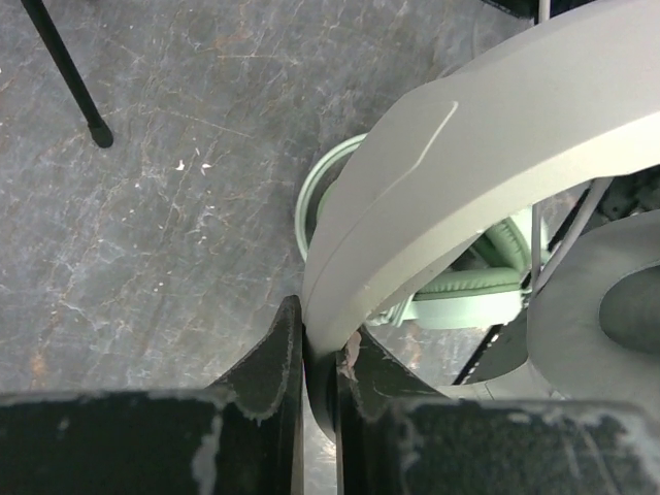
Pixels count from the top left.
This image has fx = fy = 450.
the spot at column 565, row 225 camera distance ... 478 millimetres
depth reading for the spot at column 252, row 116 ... 457 millimetres
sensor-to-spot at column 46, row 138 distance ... 434 millimetres
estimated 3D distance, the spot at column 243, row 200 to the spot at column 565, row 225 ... 342 millimetres
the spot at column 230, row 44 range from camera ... 462 millimetres
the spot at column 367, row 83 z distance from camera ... 473 millimetres
